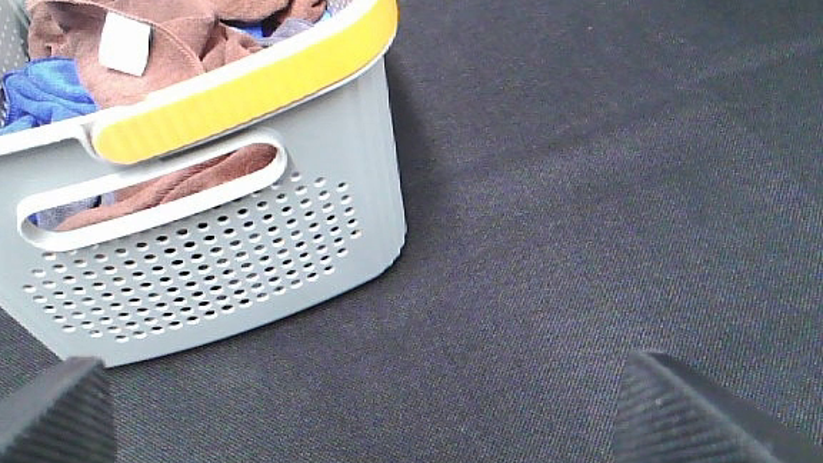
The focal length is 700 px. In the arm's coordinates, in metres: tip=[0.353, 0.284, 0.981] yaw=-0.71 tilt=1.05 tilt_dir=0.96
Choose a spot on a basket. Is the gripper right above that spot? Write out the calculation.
Basket: at (337, 179)
Spot straight below the gripper: below the picture
Offset right in the picture ≈ -0.035 m
Offset up in the picture ≈ 0.188 m
Picture right, in the arm's axes = (cos(yaw), sin(yaw)) = (cos(-0.71), sin(-0.71)) = (0.758, -0.652)
Picture up, in the arm's axes = (-sin(yaw), cos(yaw)) = (0.652, 0.758)
Move = offset right · picture right + offset up · picture up = -0.035 · (0.758, -0.652) + 0.188 · (0.652, 0.758) = (0.096, 0.165) m
Target = tip + move = (0.353, 0.284) + (0.096, 0.165) = (0.449, 0.449) m
Distance to move = √(0.096² + 0.165²) = 0.191 m
Lined up (within 0.02 m)? 0.191 ≥ 0.02, so no
